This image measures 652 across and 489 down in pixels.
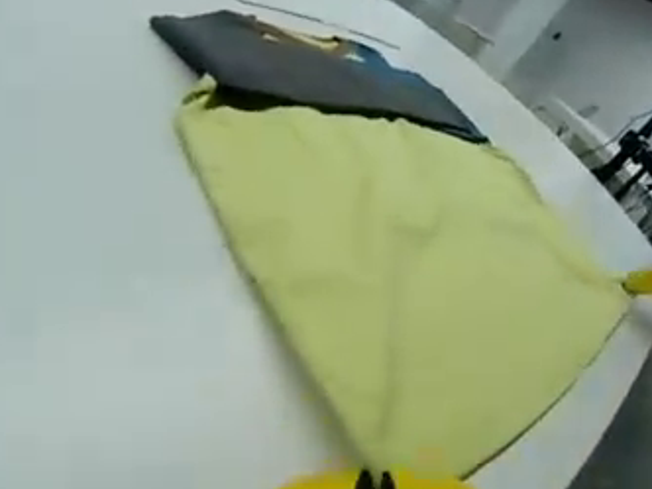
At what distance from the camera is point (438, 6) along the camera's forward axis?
246.1 cm

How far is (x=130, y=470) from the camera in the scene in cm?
9.8

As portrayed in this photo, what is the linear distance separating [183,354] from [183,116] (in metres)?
0.149

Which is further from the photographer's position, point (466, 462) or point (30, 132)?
point (30, 132)

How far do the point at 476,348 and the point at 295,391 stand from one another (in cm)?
10.4

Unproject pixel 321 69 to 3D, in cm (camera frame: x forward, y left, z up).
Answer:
(35.7, 0.7, 16.0)

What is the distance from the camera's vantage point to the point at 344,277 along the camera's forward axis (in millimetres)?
187

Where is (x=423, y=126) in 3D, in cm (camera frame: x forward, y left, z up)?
(38.0, -9.0, 11.5)

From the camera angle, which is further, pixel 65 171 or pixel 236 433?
pixel 65 171

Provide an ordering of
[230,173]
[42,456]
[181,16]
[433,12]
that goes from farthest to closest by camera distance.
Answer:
[433,12]
[181,16]
[230,173]
[42,456]

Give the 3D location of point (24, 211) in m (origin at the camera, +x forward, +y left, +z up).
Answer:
(0.140, 0.127, 0.018)

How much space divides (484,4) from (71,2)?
4.854m

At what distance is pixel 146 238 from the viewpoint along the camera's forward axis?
16.0 cm

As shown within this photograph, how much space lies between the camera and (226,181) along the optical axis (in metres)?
0.203

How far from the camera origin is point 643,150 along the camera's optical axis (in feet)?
2.452

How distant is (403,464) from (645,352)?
1.109ft

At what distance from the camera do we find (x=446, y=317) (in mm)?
203

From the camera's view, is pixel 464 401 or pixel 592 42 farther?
pixel 592 42

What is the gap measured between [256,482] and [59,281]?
98mm

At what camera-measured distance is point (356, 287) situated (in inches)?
7.31

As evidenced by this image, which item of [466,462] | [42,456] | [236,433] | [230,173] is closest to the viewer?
[42,456]

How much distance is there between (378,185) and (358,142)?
4.9 centimetres

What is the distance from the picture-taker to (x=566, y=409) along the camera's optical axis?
7.81 inches
